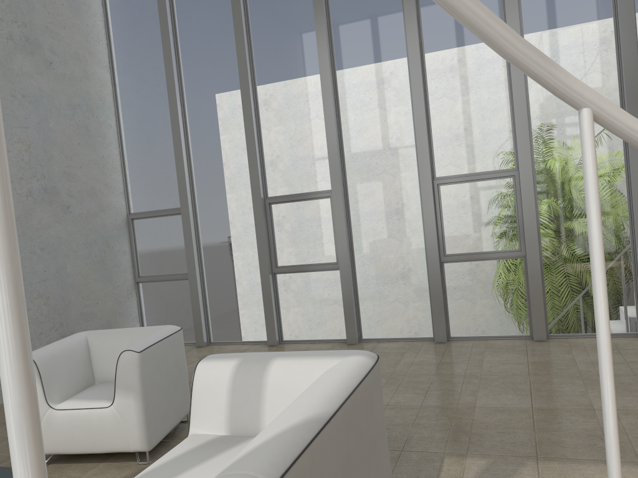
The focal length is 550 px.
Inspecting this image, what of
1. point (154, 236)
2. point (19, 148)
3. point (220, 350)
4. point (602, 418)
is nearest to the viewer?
point (602, 418)

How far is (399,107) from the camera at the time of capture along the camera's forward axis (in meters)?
5.53

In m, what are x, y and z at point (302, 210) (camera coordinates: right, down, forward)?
(-0.18, -0.31, 5.95)

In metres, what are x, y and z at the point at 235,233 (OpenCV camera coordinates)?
(-0.94, -0.06, 6.24)

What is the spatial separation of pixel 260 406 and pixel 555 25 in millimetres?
4370

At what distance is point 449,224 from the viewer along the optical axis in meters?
5.45

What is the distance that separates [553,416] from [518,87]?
300 cm

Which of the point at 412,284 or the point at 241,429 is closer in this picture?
the point at 241,429

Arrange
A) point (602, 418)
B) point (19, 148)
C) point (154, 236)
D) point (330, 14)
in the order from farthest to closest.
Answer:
point (154, 236) > point (330, 14) > point (19, 148) > point (602, 418)

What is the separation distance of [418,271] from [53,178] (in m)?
3.84

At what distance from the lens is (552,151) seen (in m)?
5.10

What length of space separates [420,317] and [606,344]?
16.5 ft

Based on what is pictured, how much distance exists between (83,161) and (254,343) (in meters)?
2.75

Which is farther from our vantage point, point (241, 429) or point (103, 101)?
point (103, 101)

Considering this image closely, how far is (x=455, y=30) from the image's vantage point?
530 cm

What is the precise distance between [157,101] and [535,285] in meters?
4.59

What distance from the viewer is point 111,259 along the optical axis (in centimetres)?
634

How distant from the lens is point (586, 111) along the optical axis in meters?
0.67

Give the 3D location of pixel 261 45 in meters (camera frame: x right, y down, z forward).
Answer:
(-0.62, -2.09, 5.97)

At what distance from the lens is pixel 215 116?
6214mm

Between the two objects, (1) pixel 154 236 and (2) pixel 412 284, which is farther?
(1) pixel 154 236

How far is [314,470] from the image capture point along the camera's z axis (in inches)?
67.4

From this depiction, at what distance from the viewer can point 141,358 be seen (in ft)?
10.7
